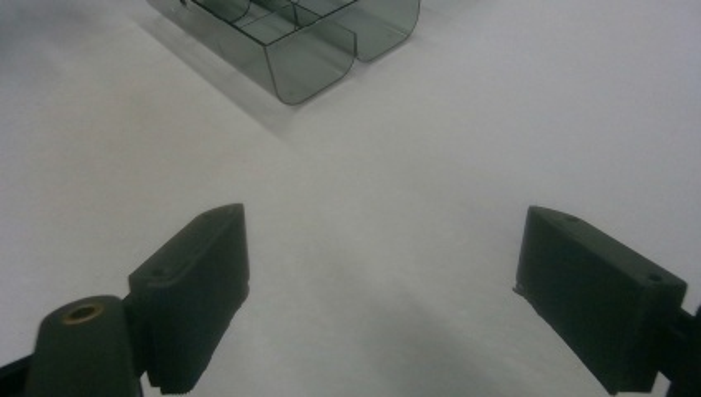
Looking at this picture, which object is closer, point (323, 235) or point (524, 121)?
point (323, 235)

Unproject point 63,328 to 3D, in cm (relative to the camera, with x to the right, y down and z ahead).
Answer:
(-4.6, 2.1, 5.7)

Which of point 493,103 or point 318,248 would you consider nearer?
point 318,248

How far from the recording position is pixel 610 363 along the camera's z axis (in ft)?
0.23

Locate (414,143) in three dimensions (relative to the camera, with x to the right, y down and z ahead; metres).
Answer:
(0.036, -0.031, 0.201)

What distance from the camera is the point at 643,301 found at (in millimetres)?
64

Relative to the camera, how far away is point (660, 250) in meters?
0.16

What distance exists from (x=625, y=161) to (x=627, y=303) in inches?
6.22

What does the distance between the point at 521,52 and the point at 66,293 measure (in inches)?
11.63

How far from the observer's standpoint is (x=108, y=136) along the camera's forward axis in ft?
0.71

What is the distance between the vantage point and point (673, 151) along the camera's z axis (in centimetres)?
19.0

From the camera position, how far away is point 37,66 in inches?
10.28

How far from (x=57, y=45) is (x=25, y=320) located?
0.23 metres

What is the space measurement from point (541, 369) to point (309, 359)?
0.286 feet

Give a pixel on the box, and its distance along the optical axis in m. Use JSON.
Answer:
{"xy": [290, 50], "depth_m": 0.196}

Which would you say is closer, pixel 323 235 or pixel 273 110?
pixel 323 235

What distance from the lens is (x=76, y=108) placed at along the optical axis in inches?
9.12

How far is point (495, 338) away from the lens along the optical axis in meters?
0.14
